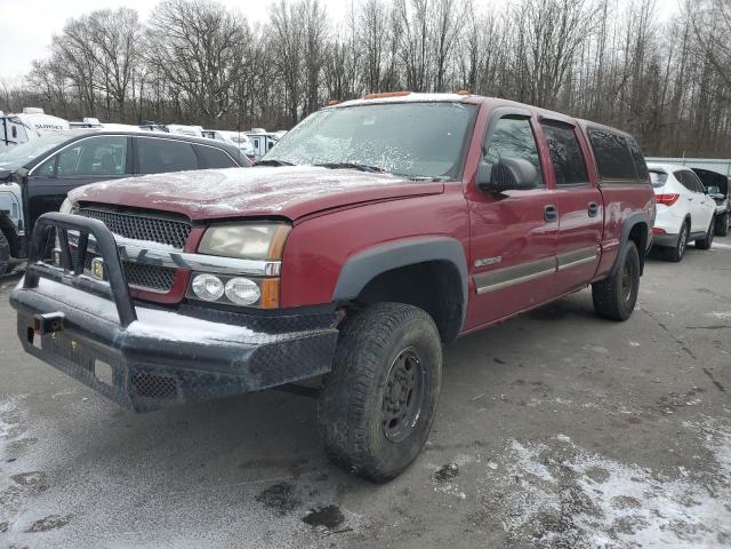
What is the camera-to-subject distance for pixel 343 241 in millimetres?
2346

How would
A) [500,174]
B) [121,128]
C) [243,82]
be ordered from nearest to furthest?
[500,174] → [121,128] → [243,82]

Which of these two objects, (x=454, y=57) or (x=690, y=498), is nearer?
(x=690, y=498)

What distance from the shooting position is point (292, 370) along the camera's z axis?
2219 mm

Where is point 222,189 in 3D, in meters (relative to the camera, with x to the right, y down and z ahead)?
(-0.63, -0.37, 2.54)

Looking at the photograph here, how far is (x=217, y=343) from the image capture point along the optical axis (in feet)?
6.98

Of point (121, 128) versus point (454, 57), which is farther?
point (454, 57)

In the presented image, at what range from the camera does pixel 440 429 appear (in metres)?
3.31

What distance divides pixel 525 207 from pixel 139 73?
6212cm

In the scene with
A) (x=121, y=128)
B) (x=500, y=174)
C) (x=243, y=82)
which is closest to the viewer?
(x=500, y=174)

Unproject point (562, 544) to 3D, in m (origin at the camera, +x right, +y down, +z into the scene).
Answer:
(0.78, 1.07, 2.31)

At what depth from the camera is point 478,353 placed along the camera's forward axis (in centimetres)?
468

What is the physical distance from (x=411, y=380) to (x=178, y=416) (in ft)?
4.82

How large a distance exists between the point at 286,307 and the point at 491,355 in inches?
112

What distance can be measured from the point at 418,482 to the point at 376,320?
82cm

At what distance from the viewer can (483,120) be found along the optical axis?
135 inches

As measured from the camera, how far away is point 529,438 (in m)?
3.22

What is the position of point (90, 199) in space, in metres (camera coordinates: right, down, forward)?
(-1.30, -0.36, 2.75)

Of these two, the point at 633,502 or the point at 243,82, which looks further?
the point at 243,82

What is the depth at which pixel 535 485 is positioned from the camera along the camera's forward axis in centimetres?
274

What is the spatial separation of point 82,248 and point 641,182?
5217 millimetres

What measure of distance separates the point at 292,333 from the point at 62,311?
1073 millimetres

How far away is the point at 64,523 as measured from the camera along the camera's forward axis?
237 cm
